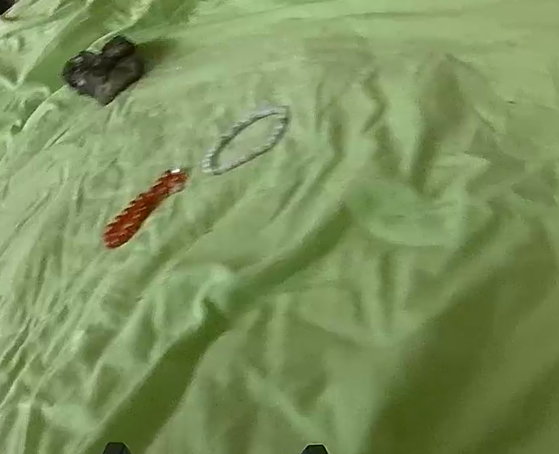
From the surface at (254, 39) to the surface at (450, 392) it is 38.0 centimeters.
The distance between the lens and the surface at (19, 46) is 55.6 centimeters.
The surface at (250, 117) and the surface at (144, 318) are 17.2 centimeters apart.
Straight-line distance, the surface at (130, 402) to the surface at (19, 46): 61.4 centimeters.
